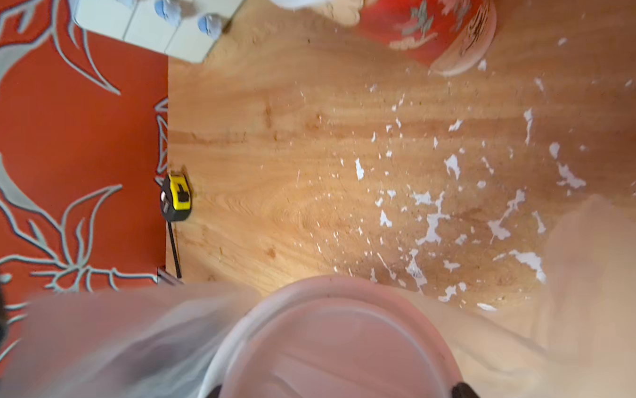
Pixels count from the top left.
In the actual world, the surface at (615, 365) is how far from the surface at (584, 187), in cm? No need to be exact. Digits only. Answer: 11
How much further from the camera does the surface at (164, 99) appear to be than the surface at (584, 187), in cm? No need to be exact. Digits only. Answer: 51
Is the surface at (615, 365) at less than 10 centimeters from the camera? Answer: No.
Tell me the distance between the camera and the surface at (511, 207). Use cm. No need to be exact. Digits only. Answer: 22
Can you tell how far the surface at (495, 137) is from the camera, in cm? No need to be exact. Digits only. Answer: 23
how far away is the surface at (254, 337) from the camera in this shot
Use cm. No need to be exact. Digits only. Answer: 9
